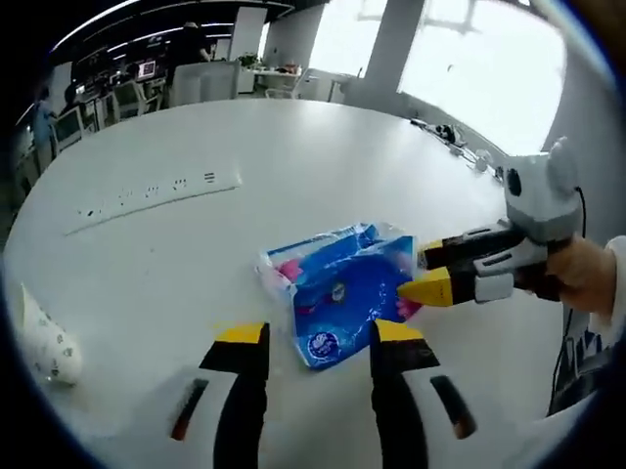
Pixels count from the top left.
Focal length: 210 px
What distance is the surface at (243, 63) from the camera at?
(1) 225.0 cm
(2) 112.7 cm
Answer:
1
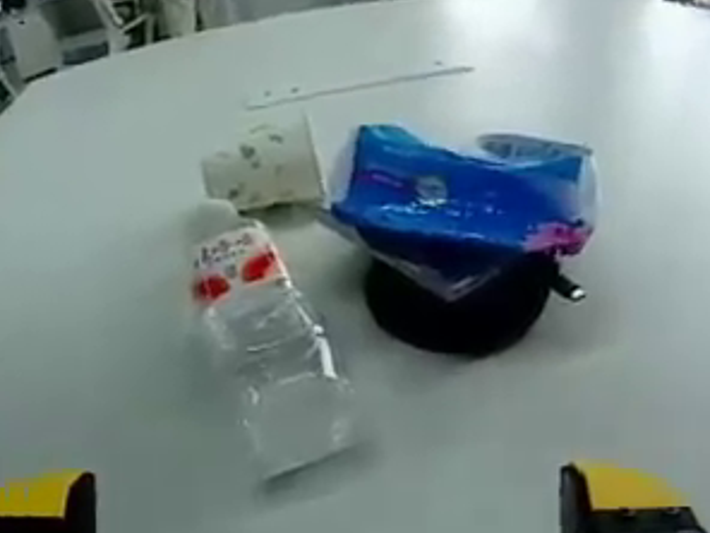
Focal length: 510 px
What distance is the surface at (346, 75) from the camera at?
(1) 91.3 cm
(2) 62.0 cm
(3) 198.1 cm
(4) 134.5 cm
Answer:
2
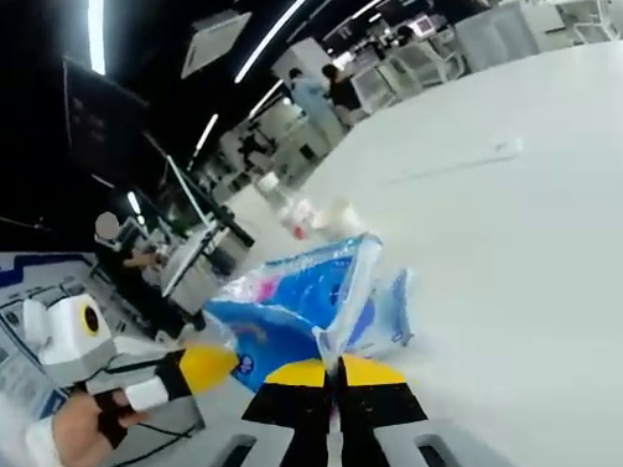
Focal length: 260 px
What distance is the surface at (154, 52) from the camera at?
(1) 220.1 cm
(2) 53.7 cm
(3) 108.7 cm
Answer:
1
